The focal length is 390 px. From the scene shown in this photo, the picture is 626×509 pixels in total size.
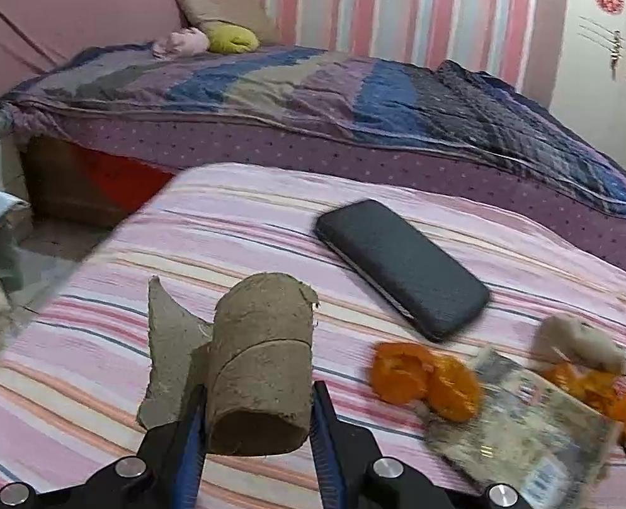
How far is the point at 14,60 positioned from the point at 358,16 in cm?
213.9

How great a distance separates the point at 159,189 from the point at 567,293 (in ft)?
3.155

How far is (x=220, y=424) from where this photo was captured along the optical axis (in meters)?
0.094

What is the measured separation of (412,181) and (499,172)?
0.652ft

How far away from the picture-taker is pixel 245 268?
0.291 metres

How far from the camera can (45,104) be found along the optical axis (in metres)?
0.902

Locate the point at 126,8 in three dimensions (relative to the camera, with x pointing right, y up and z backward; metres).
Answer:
(-0.863, 1.278, -1.507)

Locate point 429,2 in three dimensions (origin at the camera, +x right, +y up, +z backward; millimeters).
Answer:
(843, 1715, -2163)

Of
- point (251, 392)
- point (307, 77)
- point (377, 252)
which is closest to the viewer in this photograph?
point (251, 392)

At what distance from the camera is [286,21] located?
7.994 ft

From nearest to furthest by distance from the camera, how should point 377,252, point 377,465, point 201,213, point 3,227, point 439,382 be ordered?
1. point 377,465
2. point 439,382
3. point 377,252
4. point 201,213
5. point 3,227

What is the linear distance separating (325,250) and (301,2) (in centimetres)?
270.0

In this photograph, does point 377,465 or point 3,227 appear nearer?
point 377,465

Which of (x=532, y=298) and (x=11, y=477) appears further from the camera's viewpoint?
(x=532, y=298)

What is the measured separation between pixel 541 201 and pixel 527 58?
7.040ft

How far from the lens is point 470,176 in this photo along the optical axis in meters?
0.788

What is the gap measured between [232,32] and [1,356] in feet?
6.132

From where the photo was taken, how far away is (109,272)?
0.265m

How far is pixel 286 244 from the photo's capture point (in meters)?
0.323

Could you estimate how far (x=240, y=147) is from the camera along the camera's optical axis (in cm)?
87.2

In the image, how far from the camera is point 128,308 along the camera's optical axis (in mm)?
237

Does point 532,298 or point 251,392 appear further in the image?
point 532,298

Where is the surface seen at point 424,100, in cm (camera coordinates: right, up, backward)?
(31.1, 42.0, -97.4)
